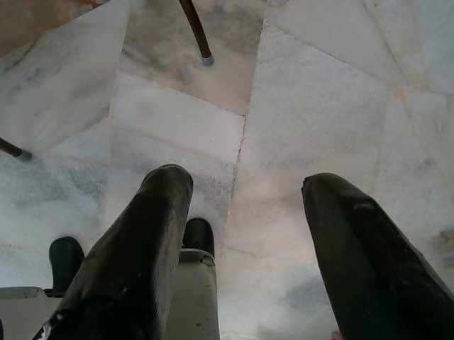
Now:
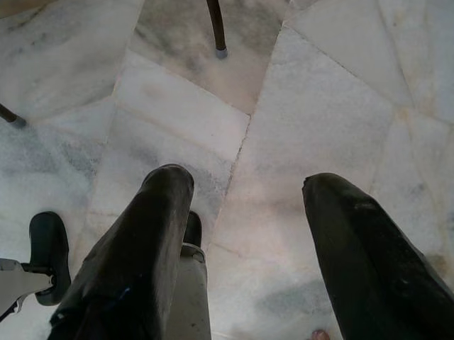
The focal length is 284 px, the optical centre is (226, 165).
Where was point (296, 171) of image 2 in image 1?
[299, 164]
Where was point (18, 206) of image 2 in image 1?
[35, 236]
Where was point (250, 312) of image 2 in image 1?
[272, 311]
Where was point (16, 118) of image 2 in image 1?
[22, 152]
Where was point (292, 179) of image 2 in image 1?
[296, 173]
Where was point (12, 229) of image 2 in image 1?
[32, 258]
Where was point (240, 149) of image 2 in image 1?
[239, 150]
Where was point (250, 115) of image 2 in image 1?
[244, 116]
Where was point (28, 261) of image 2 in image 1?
[51, 287]
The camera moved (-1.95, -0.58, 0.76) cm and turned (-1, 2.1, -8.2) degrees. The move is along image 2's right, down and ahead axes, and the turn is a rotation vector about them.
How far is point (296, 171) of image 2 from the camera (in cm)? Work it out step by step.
Same point in image 1: (299, 164)
Lens distortion: small
With the camera's turn undone = (299, 164) rotated by (1, -2.1, 8.2) degrees = (288, 169)
Disparity in x = 288 - 296 = -8 px, too small to triangulate
Estimated depth ~ 67.1 cm
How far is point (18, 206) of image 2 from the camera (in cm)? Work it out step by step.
Same point in image 1: (35, 236)
Lens distortion: small
With the camera's turn undone = (35, 236) rotated by (1, -2.1, 8.2) degrees = (12, 203)
Disparity in x = 12 - 18 = -6 px, too small to triangulate
Estimated depth ~ 62.1 cm
